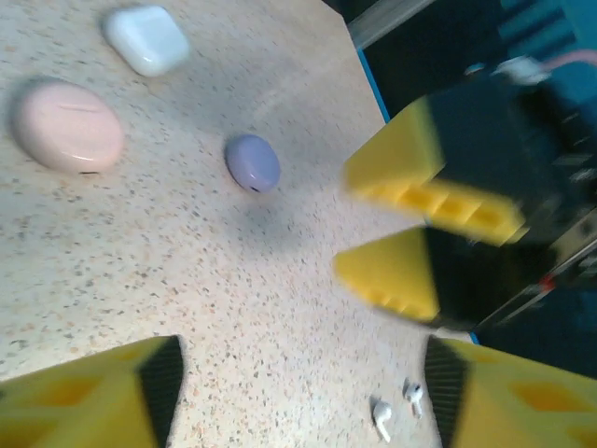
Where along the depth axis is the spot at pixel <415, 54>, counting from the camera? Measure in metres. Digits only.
0.687
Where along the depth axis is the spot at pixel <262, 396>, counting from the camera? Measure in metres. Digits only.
0.235
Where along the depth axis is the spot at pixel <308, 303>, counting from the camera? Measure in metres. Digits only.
0.306
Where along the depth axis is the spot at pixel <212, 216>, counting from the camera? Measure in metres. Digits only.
0.256
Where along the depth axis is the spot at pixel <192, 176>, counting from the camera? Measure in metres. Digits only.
0.255
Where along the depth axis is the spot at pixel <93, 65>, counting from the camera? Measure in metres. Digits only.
0.222
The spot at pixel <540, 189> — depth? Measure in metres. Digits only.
0.107
